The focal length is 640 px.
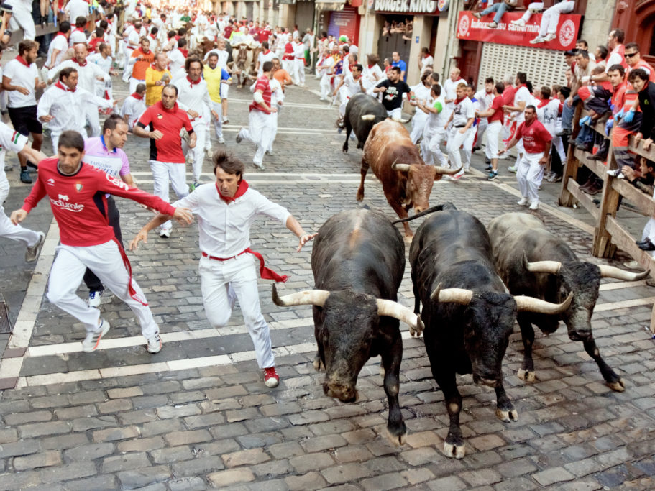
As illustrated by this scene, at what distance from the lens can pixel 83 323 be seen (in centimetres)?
617

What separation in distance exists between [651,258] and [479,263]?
4061 mm

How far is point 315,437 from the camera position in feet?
17.2

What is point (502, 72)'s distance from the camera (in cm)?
2074

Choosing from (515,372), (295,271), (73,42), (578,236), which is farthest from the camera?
(73,42)

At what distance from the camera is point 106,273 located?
602cm

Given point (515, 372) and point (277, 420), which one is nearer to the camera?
point (277, 420)

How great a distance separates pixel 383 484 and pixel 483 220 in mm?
7410

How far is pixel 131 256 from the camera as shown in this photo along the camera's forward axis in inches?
344

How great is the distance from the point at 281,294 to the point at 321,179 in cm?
599

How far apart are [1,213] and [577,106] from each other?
34.9ft

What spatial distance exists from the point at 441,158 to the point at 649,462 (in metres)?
10.1

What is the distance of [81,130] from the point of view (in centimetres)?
1220

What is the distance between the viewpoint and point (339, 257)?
5.71 meters

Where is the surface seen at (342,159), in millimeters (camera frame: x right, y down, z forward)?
(372, -2130, 15774)

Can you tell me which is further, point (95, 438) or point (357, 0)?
point (357, 0)

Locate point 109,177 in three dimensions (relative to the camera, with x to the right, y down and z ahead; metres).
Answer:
(-2.02, -0.63, 5.91)

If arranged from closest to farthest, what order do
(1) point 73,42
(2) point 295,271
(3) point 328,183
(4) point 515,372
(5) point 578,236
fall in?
1. (4) point 515,372
2. (2) point 295,271
3. (5) point 578,236
4. (3) point 328,183
5. (1) point 73,42

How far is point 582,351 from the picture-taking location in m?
7.09

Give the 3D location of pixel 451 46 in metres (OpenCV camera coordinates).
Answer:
(4.52, -7.24, 23.24)

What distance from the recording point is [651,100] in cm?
953

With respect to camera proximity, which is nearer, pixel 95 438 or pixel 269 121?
pixel 95 438

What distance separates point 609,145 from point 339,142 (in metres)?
8.15
